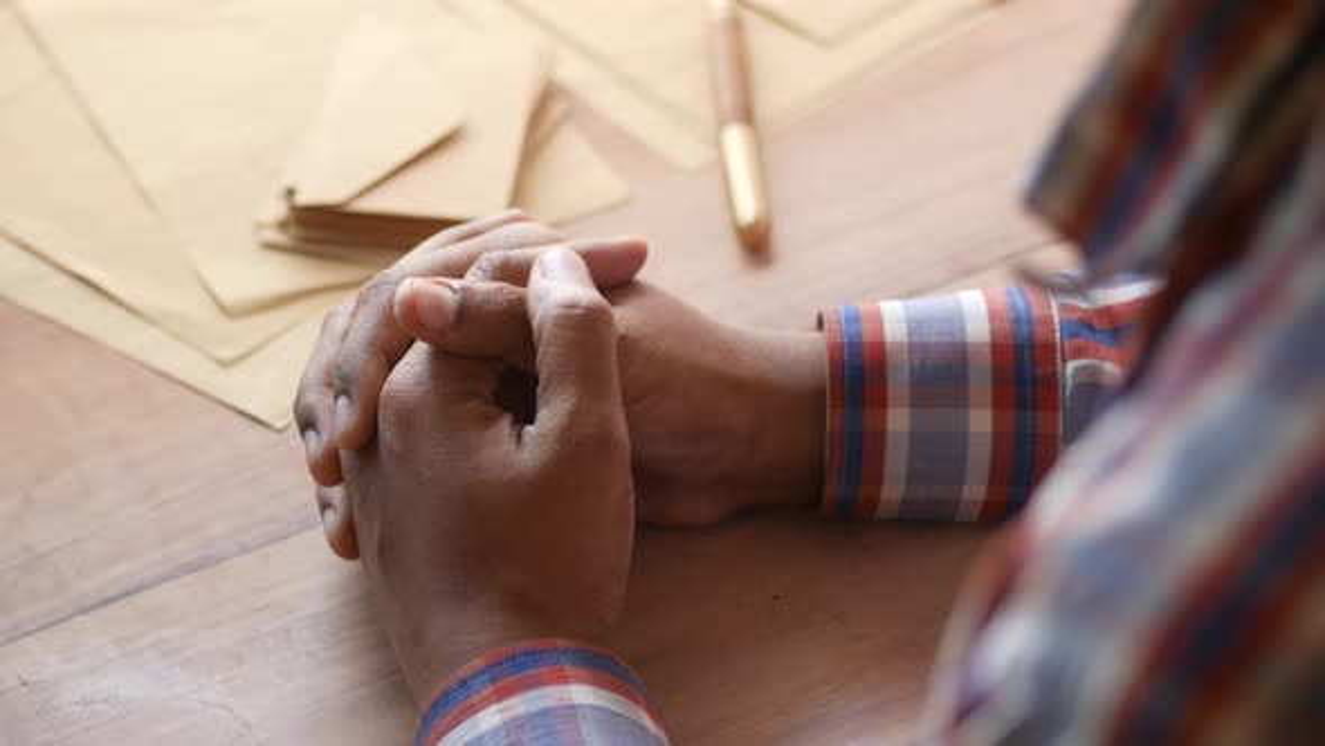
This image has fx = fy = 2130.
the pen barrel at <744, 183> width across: 1.3 cm
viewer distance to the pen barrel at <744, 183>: 83.6 cm
